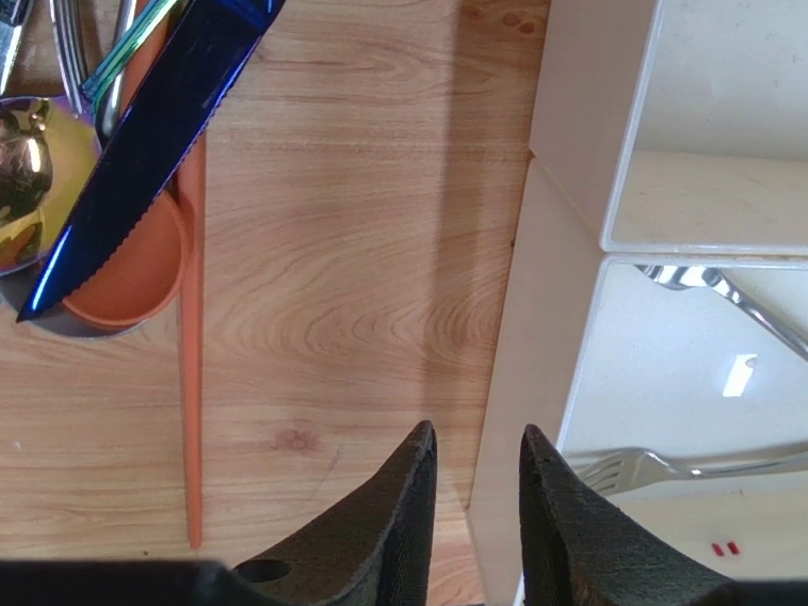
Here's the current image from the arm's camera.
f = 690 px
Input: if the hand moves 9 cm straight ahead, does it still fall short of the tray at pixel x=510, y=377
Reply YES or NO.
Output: NO
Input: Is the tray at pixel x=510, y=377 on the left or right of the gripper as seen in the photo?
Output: right
